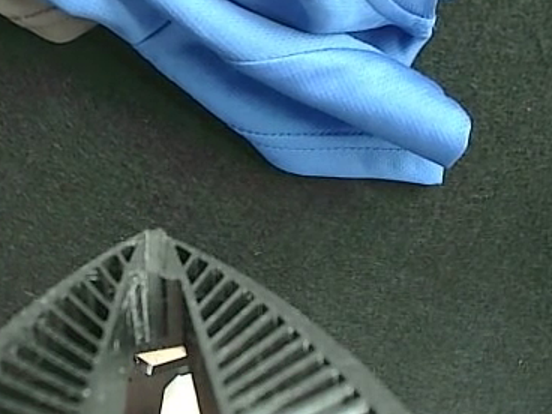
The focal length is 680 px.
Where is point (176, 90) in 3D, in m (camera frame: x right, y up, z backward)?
(-0.039, 0.046, -0.263)

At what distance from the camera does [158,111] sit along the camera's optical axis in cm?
26.4

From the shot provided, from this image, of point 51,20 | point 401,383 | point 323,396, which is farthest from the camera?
point 401,383

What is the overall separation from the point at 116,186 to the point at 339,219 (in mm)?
96

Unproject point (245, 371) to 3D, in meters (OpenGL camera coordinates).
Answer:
(-0.004, -0.023, -0.099)

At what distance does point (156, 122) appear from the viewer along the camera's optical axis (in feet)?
0.87

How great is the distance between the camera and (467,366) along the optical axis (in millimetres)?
321

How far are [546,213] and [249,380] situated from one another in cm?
23.7

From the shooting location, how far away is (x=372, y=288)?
1.007ft

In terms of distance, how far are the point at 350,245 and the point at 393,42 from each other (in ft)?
0.31

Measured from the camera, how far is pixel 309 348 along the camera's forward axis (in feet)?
0.34

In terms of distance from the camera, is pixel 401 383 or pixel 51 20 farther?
pixel 401 383

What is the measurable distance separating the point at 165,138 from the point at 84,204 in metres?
0.04

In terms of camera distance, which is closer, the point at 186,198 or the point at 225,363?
the point at 225,363

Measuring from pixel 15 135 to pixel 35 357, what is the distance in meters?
0.19

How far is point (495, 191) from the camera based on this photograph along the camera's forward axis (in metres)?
0.30

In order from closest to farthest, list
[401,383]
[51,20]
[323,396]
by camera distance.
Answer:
[323,396] < [51,20] < [401,383]

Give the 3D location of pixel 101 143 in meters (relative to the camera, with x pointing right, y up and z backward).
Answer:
(-0.070, 0.025, -0.266)

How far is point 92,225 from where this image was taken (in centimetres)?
27.6

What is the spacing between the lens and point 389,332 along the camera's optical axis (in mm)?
314

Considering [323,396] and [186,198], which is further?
[186,198]

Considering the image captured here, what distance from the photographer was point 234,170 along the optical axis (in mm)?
280
